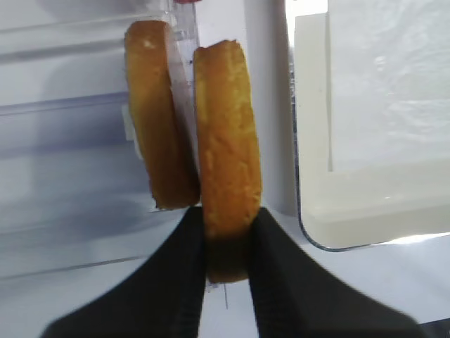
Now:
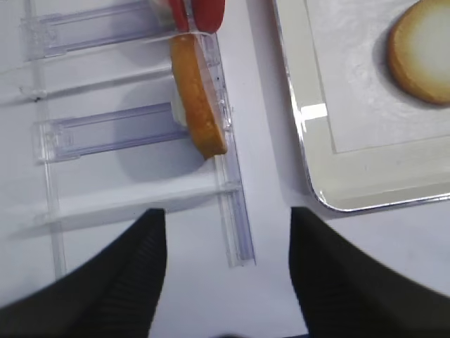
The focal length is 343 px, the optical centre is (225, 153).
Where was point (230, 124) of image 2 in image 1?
hidden
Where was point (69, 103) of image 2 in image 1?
out of view
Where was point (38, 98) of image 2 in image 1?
out of view
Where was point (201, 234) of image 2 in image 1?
hidden
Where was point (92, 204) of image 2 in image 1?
[15, 224]
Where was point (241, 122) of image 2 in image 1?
hidden
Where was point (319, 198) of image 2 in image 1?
[307, 230]
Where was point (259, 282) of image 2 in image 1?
[228, 307]
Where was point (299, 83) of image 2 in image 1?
[300, 79]
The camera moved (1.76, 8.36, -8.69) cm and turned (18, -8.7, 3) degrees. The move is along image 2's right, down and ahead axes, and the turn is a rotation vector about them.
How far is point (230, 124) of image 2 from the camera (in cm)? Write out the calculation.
Same point in image 1: hidden, so can't triangulate
Estimated depth ≈ 31.7 cm
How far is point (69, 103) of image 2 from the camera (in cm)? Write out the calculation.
Same point in image 1: out of view, so can't triangulate
Estimated depth ≈ 32.9 cm
